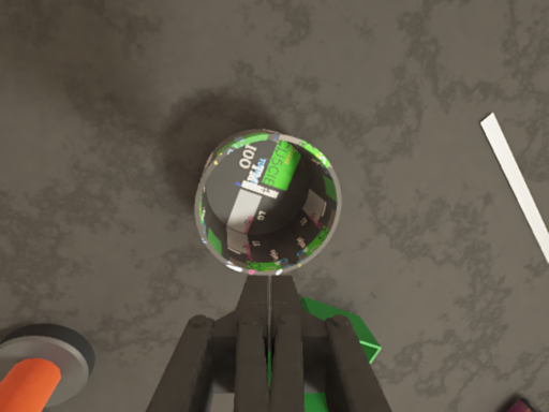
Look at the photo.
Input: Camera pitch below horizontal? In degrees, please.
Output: 69
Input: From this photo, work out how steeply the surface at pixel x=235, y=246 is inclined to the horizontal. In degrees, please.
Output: 89
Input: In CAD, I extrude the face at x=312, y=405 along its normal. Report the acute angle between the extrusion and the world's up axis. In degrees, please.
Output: 90
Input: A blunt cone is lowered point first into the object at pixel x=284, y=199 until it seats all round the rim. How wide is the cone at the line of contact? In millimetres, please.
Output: 102
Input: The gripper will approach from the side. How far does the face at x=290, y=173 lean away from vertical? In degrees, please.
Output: 90
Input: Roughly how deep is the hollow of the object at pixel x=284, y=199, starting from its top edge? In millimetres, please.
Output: 69
